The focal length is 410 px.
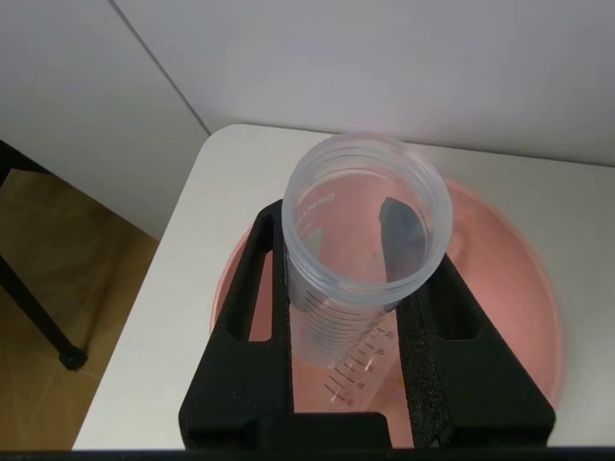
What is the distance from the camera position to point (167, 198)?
611 millimetres

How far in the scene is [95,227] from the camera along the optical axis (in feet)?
4.426

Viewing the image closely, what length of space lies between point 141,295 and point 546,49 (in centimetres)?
29.3

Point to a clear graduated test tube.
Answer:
[346, 308]

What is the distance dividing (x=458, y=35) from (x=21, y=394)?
1.434 m

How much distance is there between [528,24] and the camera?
0.185 m

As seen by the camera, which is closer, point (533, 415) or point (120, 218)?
point (533, 415)

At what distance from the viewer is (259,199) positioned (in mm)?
310

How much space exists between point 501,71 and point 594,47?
41mm

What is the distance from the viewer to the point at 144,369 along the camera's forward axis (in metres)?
0.283

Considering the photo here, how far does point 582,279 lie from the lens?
238 millimetres

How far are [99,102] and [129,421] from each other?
0.902 feet

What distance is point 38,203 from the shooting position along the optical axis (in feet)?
4.789

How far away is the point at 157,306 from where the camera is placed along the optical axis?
0.298 metres

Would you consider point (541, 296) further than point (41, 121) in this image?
No

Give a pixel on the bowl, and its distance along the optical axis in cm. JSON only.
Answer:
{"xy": [507, 287], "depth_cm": 19.4}

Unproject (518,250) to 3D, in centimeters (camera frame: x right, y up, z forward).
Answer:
(9.2, -0.9, 18.1)

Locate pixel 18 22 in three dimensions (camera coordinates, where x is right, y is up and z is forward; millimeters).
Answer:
(-207, 149, 291)

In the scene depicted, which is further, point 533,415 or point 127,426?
point 127,426
